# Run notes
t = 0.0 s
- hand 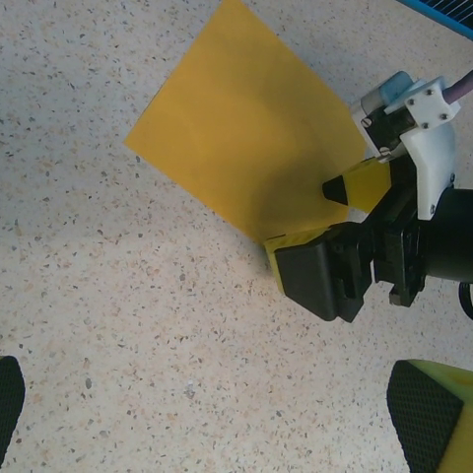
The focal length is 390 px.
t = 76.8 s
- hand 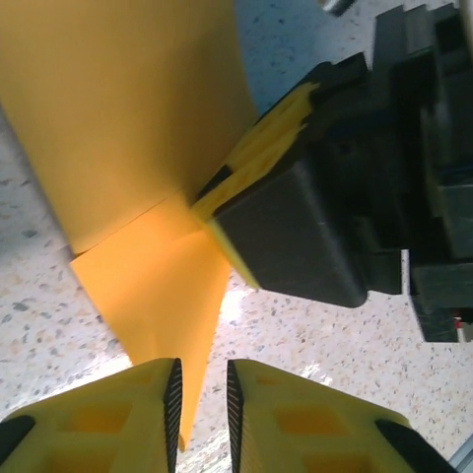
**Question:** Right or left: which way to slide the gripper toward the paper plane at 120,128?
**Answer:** left

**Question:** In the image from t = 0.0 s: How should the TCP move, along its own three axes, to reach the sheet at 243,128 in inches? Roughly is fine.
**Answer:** 1 inch to the right, 0 inches up, 10 inches forward

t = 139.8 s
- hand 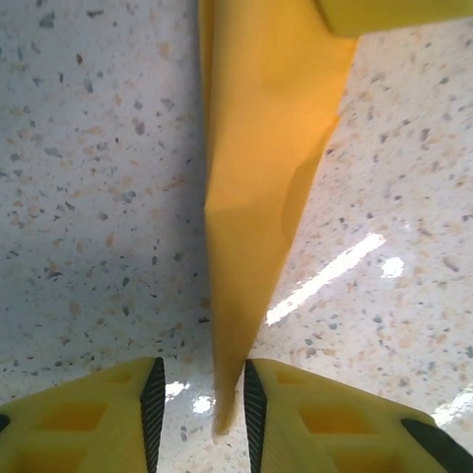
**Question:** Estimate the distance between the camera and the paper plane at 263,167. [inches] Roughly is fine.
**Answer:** 4 inches

